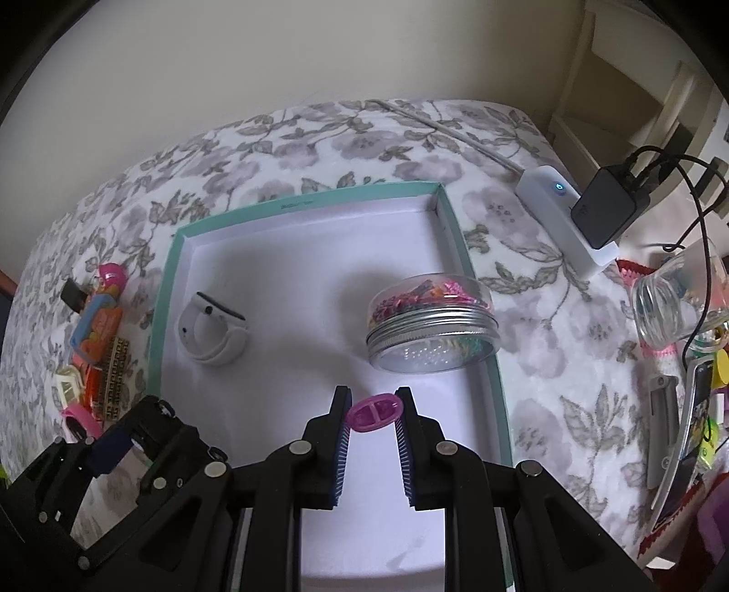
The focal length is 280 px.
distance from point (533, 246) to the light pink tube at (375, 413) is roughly 20.1 cm
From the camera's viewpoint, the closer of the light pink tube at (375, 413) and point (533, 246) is the light pink tube at (375, 413).
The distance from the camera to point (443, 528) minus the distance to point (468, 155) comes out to -11.2 cm.
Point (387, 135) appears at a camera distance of 26.4 cm.
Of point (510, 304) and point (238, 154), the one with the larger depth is point (238, 154).
